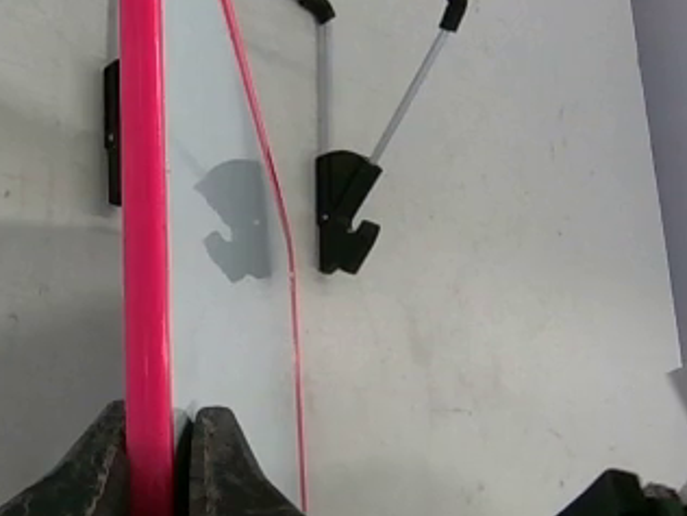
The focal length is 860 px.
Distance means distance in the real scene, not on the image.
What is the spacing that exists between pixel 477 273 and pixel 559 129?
198mm

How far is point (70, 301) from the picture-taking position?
371mm

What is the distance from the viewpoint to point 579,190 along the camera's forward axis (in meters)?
0.754

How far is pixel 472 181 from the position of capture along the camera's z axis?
2.091ft

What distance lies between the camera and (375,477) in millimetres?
496

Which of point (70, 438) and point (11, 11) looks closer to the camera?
point (70, 438)

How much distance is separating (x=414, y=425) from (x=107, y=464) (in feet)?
1.440

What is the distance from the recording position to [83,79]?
1.325 feet

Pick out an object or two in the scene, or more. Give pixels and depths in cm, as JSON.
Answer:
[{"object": "stand", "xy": [344, 190], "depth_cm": 49.5}]

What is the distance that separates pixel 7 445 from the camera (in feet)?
1.093

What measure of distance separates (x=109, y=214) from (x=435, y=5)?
34.8 cm

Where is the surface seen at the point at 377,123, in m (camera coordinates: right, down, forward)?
(0.020, -0.086, 0.569)

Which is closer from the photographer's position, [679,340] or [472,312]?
[472,312]

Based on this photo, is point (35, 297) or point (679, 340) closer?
point (35, 297)

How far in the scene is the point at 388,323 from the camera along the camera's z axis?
533 mm

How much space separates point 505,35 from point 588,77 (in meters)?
0.129

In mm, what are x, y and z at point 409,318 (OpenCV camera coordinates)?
(40, 39, 551)

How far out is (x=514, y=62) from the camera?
28.39 inches
